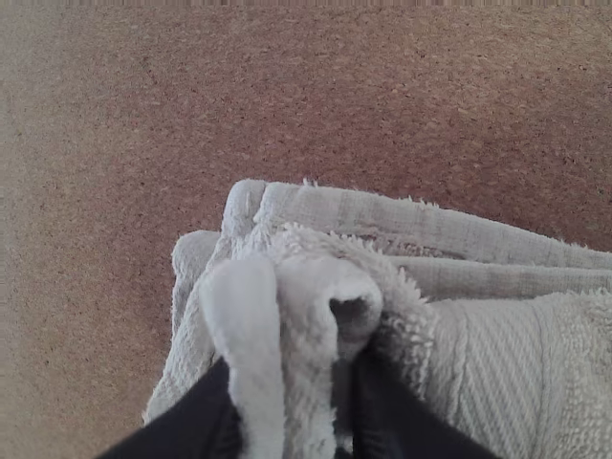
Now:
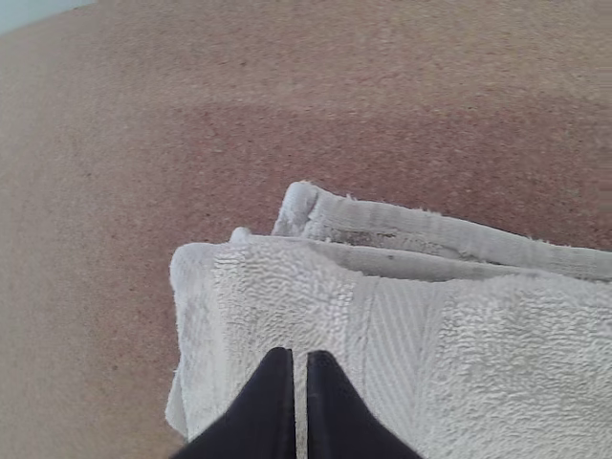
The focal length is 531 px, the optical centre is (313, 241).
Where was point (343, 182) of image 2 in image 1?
[308, 145]
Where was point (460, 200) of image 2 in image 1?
[466, 177]
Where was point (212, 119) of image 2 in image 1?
[152, 64]
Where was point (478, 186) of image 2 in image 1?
[490, 161]
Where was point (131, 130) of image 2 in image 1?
[64, 81]
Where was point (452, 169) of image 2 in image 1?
[456, 135]
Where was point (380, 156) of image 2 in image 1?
[359, 113]
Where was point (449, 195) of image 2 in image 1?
[451, 170]
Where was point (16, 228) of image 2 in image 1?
out of view
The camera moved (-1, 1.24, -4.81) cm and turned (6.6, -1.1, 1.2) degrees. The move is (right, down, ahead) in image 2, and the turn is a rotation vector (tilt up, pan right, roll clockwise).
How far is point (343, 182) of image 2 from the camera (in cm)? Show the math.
Same point in image 1: (308, 145)
Lens distortion: small
Corrected for the turn = (308, 145) rotated by (-6.6, 1.1, -1.2) degrees = (317, 207)
Disparity in x = 317 - 343 = -26 px
Pixels from centre = 317 - 313 = 4 px
Depth = (focal length * move right - pixels from centre * move ahead) / disparity = (531 * (-1) - 4 * (-4.81)) / (-26) = (-531 - (-19.24)) / (-26) = -511.76 / (-26) = 19.7 cm
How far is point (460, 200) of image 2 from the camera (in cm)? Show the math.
Same point in image 1: (466, 177)
Lens distortion: too large to triangulate
Depth: about 18.2 cm
